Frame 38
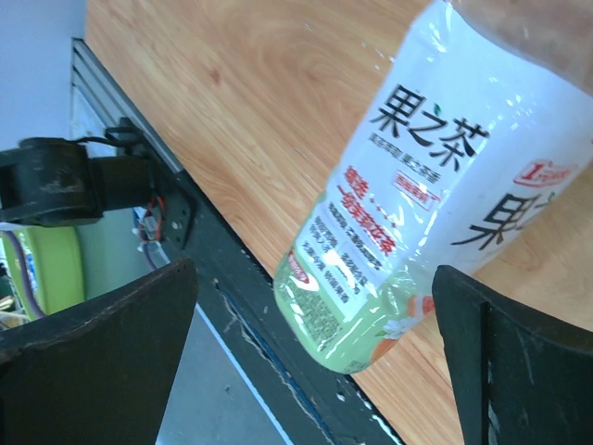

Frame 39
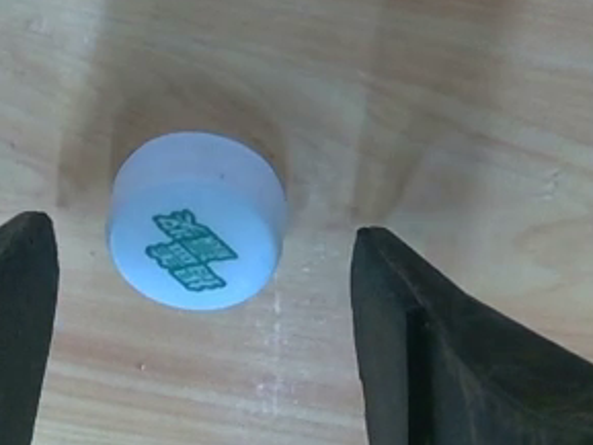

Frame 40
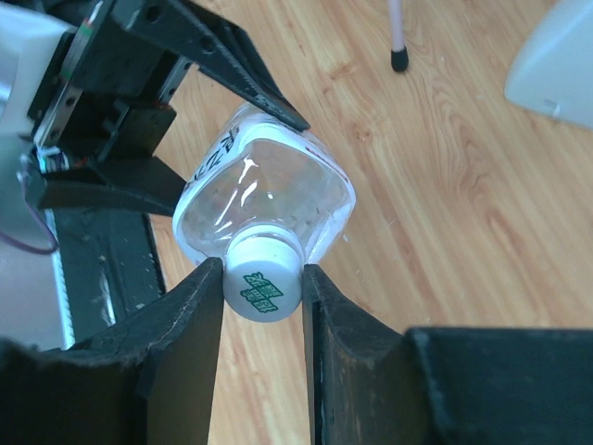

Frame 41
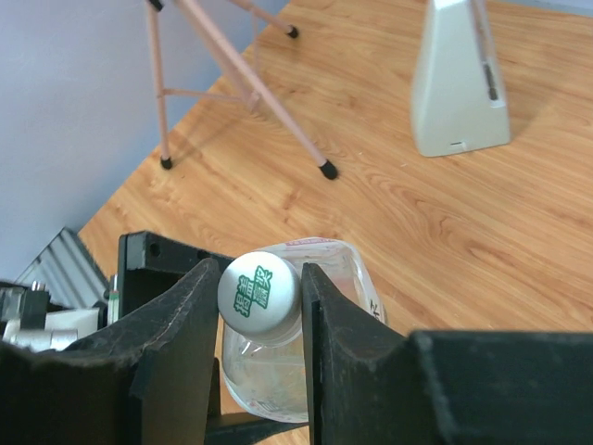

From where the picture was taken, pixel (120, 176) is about 75 centimetres away.
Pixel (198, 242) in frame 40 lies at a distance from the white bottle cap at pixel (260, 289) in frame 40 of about 6 centimetres.
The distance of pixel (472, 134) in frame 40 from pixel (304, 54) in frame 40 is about 23 centimetres.
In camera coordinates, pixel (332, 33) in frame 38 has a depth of 26 centimetres.
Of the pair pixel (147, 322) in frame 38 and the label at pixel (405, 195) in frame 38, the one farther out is the label at pixel (405, 195) in frame 38.
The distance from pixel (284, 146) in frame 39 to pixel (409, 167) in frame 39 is 2 centimetres.
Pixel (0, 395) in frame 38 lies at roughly 6 centimetres from the camera.
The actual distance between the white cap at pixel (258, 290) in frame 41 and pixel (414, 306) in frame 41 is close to 35 centimetres.
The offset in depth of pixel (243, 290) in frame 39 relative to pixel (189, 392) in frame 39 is -4 centimetres.
